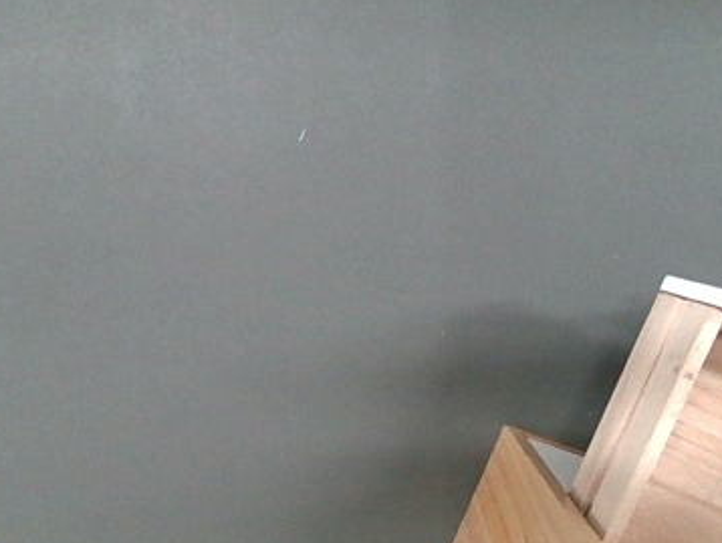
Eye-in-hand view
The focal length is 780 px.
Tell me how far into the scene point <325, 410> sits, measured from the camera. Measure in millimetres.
Roughly 570 mm

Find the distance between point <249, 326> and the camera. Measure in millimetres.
Roughly 560 mm

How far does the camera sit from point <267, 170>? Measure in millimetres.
Roughly 546 mm

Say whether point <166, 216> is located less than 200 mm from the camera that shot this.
Nope

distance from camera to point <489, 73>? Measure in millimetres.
Roughly 543 mm

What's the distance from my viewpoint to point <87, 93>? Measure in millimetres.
Roughly 536 mm

